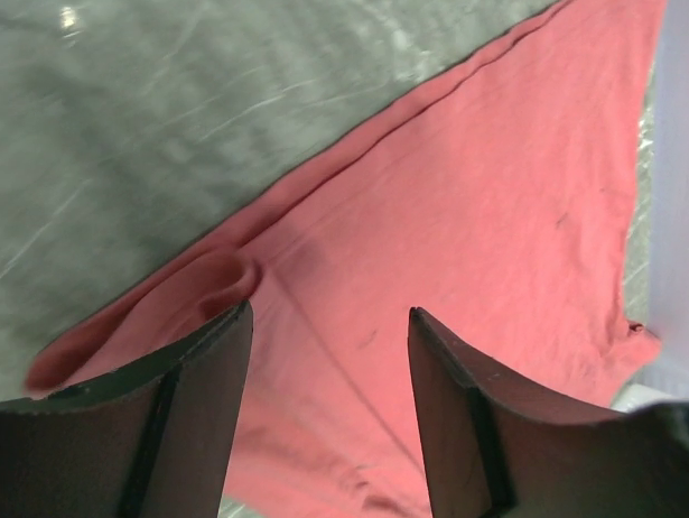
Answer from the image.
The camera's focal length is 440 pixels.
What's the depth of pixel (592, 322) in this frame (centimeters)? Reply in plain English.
Looks like 44.5 cm.
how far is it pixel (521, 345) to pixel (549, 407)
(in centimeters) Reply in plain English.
About 33.4 cm, straight-line.
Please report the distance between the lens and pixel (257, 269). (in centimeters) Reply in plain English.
Pixel (257, 269) sits about 18.9 cm away.
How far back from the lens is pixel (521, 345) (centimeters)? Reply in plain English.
The camera is 37.5 cm from pixel (521, 345).
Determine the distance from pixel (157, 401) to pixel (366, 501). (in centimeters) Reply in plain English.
It comes to 29.7 cm.
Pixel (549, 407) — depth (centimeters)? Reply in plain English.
It's about 6.8 cm away.
